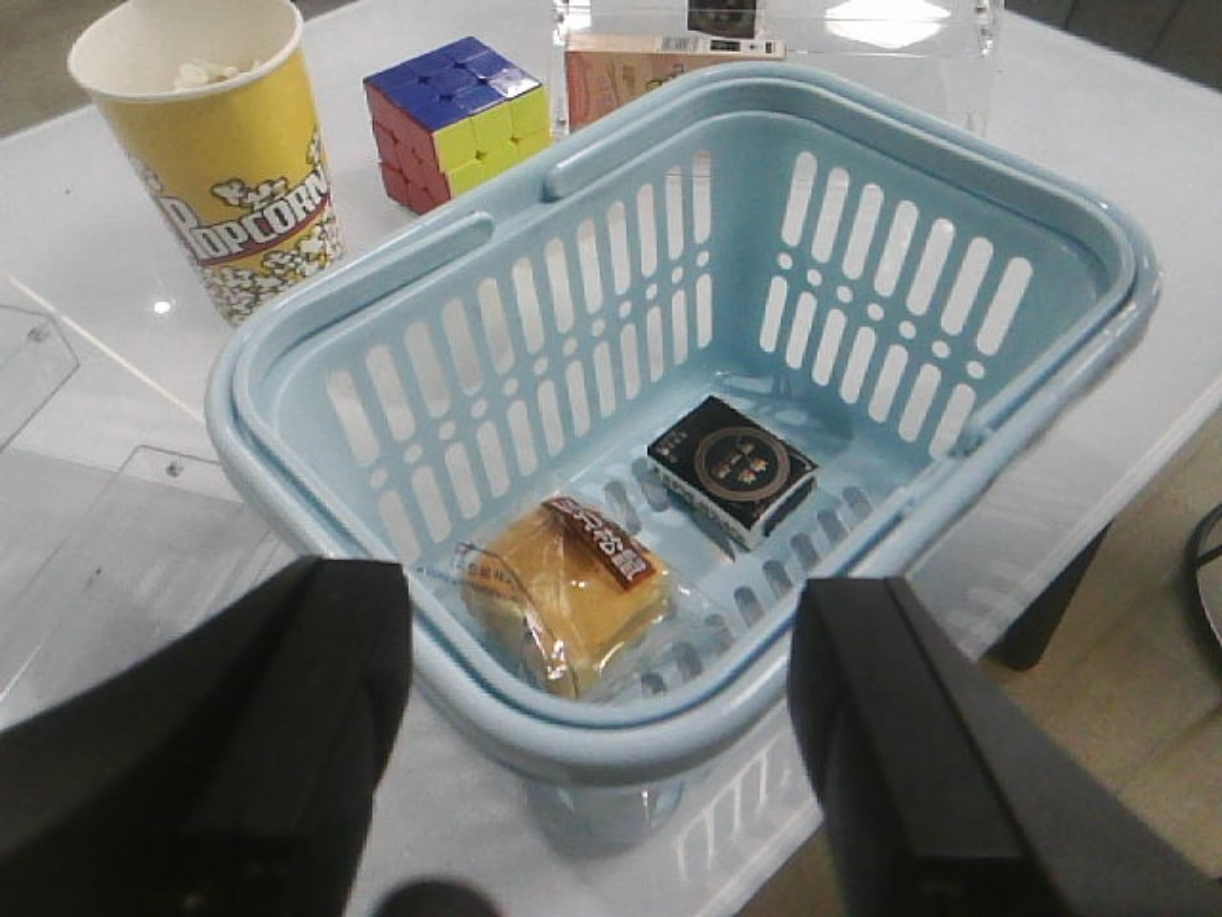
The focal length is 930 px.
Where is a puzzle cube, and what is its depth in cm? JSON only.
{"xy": [461, 115], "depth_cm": 59.7}
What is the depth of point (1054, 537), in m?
0.488
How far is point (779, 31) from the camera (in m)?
0.681
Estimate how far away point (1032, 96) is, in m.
0.760
